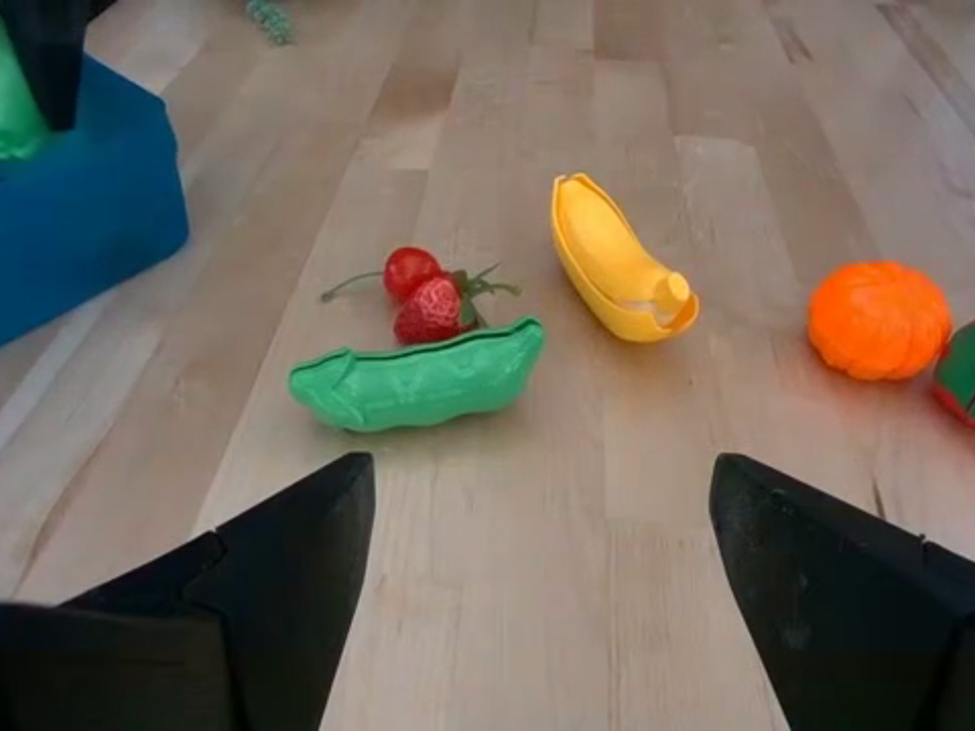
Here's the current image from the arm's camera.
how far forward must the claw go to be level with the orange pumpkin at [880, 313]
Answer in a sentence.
The forward distance from the fingertips along the gripper's pointing direction to the orange pumpkin at [880, 313] is 143 millimetres.
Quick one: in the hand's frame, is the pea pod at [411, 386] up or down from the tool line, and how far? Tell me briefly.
Move 27 millimetres down.
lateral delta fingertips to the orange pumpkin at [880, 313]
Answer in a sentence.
With respect to the gripper tips, the lateral displacement of the orange pumpkin at [880, 313] is 139 millimetres to the right.
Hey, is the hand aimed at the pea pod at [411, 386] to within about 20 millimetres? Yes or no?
no
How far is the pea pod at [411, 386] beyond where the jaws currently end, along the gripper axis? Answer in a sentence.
For the fingertips to be even with the pea pod at [411, 386], the arm must advance 116 millimetres.
